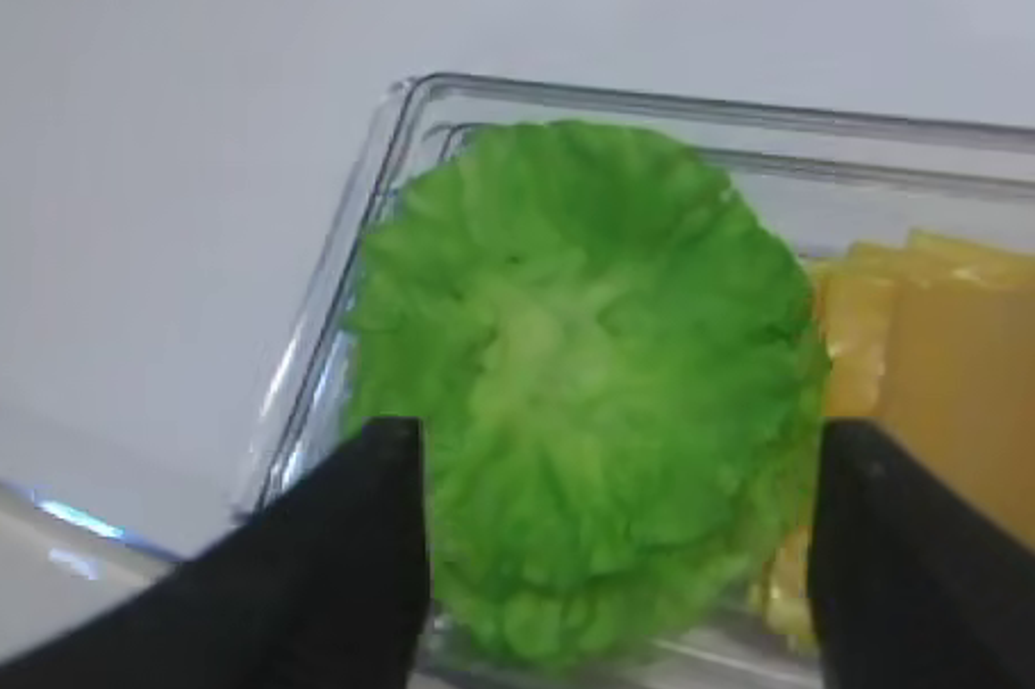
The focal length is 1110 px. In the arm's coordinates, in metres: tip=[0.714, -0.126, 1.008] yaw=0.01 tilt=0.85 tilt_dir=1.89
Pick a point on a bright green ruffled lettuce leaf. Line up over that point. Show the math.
Bright green ruffled lettuce leaf: pixel (588, 319)
Going straight down, the gripper lands at: (846, 647)
Offset right in the image ~ -0.051 m
Offset up in the image ~ 0.076 m
Image right, in the arm's axes = (cos(yaw), sin(yaw)) = (cos(0.01), sin(0.01)) = (1.000, 0.010)
Image up, in the arm's axes = (-sin(yaw), cos(yaw)) = (-0.010, 1.000)
Move = offset right * image right + offset up * image up = -0.051 * (1.000, 0.010) + 0.076 * (-0.010, 1.000) = (-0.052, 0.075) m
Target = tip + move = (0.714, -0.126) + (-0.052, 0.075) = (0.662, -0.051) m
Distance to move = sqrt((-0.052)**2 + 0.075**2) = 0.091 m
Lined up before moving (within 0.02 m)? 0.091 >= 0.02, so no
